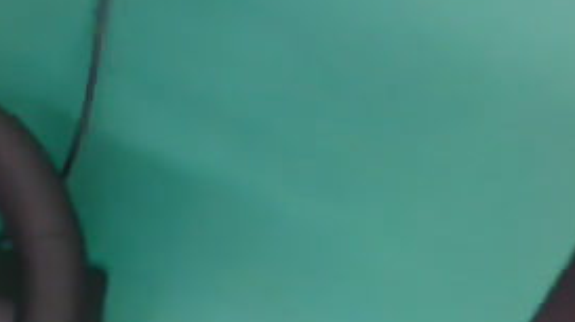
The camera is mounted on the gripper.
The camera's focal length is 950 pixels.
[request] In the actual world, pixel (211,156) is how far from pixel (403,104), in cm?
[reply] 10.4 centimetres
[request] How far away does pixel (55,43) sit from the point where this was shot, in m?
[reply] 0.486 metres
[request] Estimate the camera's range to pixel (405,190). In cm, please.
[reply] 51.1 centimetres
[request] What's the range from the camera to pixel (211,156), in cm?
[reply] 50.2 centimetres
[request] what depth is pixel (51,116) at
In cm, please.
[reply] 49.3 centimetres
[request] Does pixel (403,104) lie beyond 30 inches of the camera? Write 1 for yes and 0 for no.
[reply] 0
